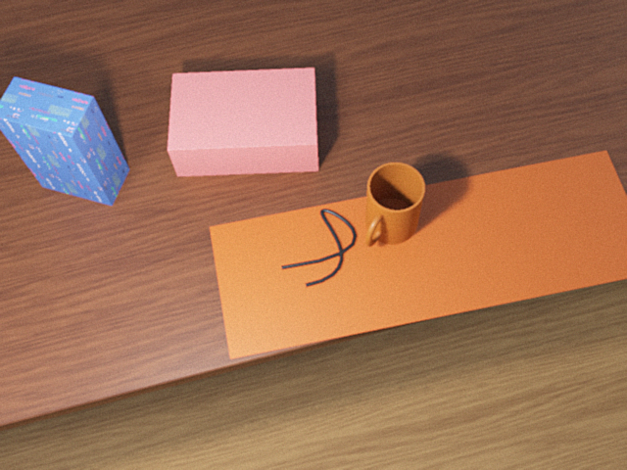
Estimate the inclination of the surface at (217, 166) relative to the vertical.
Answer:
0°
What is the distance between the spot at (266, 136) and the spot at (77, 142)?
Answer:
0.287 meters
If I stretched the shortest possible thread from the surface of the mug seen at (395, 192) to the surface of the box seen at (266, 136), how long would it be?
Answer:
0.109 meters
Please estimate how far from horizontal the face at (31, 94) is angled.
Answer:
0°
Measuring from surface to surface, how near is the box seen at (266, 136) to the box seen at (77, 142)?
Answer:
0.082 meters
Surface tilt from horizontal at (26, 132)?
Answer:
90°
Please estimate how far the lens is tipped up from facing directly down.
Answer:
26°
